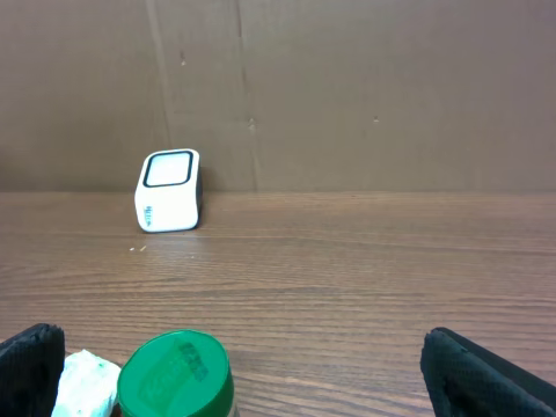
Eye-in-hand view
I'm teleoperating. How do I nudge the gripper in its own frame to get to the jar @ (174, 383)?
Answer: Left 4.0 centimetres, then down 10.8 centimetres, then forward 7.9 centimetres
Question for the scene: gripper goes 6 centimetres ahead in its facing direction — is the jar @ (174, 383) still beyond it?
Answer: Yes
